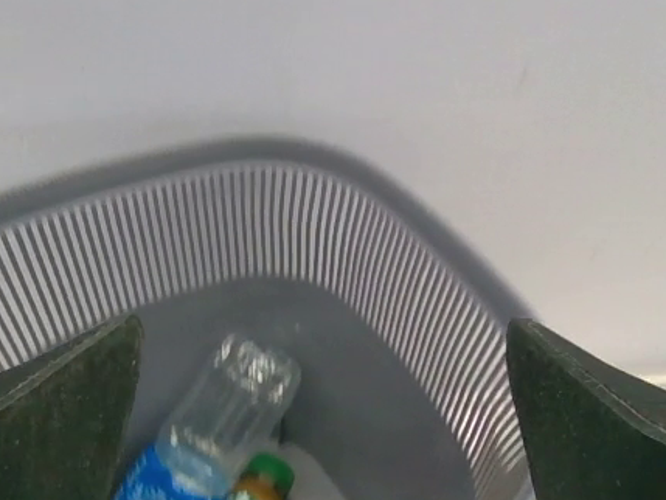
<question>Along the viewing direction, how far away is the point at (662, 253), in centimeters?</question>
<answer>48.6 cm</answer>
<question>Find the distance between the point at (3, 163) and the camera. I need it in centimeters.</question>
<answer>35.0 cm</answer>
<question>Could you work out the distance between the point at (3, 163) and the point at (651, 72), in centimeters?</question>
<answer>38.7 cm</answer>
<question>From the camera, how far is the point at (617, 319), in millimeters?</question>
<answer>542 mm</answer>
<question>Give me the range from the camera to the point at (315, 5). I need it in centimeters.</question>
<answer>31.2 cm</answer>
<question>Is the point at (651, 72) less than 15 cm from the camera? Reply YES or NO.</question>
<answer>NO</answer>
